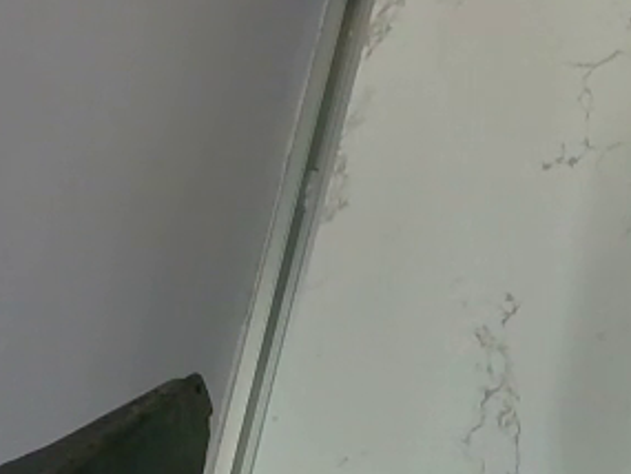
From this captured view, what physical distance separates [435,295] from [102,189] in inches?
5.16

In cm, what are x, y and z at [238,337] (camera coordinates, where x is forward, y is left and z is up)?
(42.2, 3.5, -4.8)

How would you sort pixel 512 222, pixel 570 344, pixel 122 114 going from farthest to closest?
pixel 122 114, pixel 512 222, pixel 570 344

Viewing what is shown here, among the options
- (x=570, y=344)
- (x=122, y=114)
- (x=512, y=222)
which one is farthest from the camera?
(x=122, y=114)

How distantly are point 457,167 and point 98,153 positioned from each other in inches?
5.29

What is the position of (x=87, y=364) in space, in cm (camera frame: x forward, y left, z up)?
(35.1, 8.6, -5.0)

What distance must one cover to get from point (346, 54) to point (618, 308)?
189 mm

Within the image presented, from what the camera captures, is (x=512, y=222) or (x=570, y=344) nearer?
(x=570, y=344)

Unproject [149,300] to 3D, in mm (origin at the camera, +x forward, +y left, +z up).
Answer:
(373, 67, -26)

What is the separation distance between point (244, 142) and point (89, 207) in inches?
3.54

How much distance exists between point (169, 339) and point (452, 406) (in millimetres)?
131

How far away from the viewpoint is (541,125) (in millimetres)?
326

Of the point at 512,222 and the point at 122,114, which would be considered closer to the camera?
the point at 512,222

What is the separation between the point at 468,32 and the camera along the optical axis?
1.147 ft

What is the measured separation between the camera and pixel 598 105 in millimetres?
316

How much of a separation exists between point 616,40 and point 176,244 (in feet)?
0.647

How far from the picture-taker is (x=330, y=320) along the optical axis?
14.05 inches

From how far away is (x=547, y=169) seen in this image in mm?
322

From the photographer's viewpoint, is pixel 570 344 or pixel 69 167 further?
pixel 69 167

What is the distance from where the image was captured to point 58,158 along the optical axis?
1.068ft

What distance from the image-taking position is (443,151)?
0.345m

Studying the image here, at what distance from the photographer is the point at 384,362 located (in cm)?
34.1

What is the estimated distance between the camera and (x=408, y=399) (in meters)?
0.332
